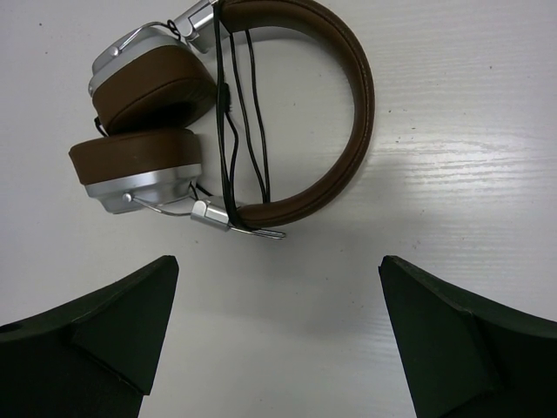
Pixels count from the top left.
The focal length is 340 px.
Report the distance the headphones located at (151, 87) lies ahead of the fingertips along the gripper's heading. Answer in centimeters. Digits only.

9.8

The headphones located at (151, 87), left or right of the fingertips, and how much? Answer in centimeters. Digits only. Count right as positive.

-7.1

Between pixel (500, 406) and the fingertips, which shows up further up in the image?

the fingertips

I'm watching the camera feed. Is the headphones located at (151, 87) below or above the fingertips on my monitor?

above

